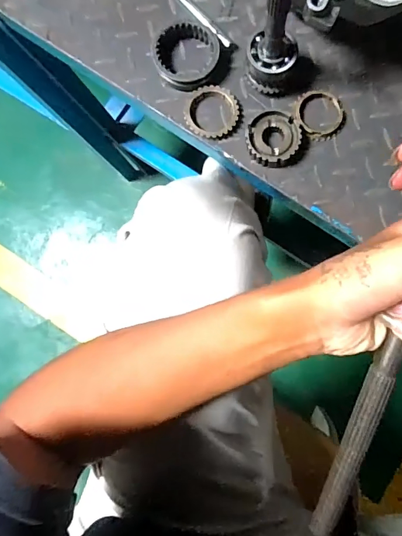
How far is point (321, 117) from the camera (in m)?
0.439
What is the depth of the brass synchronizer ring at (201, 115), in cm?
44.0
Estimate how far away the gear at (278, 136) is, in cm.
43.6
